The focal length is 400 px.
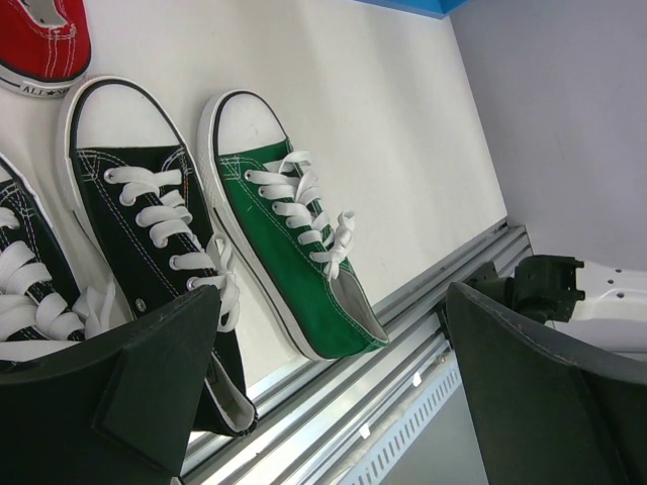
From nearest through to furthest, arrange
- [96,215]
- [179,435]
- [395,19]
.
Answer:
[179,435]
[96,215]
[395,19]

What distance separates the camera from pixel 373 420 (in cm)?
42.5

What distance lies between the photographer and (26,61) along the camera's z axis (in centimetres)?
22.3

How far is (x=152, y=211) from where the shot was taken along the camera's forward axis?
236mm

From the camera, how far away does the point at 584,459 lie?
0.223 ft

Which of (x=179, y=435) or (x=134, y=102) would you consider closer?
(x=179, y=435)

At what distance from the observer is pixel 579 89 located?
69.5 cm

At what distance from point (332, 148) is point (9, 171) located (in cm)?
30.6

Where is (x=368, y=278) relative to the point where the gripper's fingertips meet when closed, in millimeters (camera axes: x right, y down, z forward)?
(45, 22, 311)

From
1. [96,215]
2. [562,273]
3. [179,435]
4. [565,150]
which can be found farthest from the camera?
[565,150]

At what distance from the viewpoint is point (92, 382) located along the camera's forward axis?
0.073 m

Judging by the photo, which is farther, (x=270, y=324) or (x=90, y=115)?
(x=270, y=324)

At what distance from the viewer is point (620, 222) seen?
721 mm

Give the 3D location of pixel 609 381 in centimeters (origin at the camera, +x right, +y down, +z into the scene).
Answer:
(4.4, 2.2, 6.1)

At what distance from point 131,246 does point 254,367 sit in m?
0.153

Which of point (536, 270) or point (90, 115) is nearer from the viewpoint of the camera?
point (90, 115)

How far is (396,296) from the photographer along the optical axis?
1.619 ft

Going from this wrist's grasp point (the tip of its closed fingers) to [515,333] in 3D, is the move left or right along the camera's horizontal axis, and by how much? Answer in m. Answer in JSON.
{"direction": "right", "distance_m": 0.043}

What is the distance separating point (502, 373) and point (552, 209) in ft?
2.628

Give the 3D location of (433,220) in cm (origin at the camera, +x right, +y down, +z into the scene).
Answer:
(15.4, -3.3, 58.3)

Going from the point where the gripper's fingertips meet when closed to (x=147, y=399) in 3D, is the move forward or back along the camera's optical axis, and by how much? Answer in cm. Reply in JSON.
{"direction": "back", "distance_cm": 5.6}

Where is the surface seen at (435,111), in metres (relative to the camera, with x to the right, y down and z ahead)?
(0.174, -0.215, 0.642)

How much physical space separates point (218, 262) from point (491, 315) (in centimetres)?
18.6

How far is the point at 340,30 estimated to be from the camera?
0.497 meters

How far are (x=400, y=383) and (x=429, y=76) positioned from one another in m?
0.484

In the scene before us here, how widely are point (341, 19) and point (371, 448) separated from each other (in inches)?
20.16

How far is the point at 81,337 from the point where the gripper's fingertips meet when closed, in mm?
130
